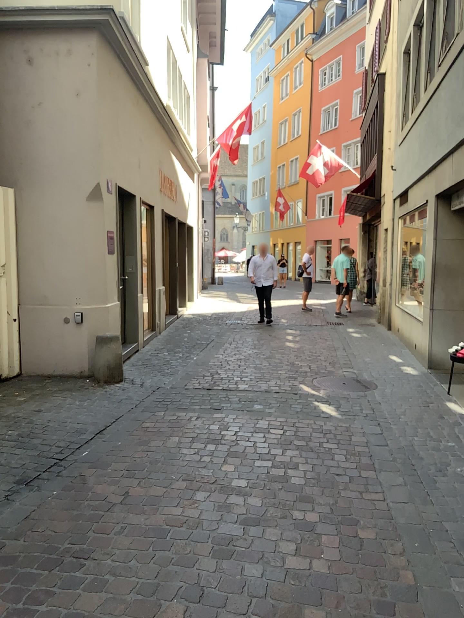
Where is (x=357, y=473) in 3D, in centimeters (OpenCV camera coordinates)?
(83, 110, 344)

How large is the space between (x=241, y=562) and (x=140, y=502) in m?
0.82

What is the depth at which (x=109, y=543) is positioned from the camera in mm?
2537

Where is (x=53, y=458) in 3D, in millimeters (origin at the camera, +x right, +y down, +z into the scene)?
(-1259, 1062, 3633)

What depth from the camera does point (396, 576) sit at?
2.33m

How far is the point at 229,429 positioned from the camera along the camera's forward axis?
4.27 meters

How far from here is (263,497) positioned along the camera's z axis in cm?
305

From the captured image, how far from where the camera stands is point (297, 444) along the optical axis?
156 inches

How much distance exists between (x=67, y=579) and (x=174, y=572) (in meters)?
0.46

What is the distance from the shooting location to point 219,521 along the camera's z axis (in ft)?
9.04

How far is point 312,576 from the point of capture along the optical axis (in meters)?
2.30

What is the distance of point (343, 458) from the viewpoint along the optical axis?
3684mm

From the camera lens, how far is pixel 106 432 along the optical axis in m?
4.17

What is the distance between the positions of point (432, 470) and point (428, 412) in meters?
1.35

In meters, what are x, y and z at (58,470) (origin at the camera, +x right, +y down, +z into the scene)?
(-1.16, 1.08, 3.43)
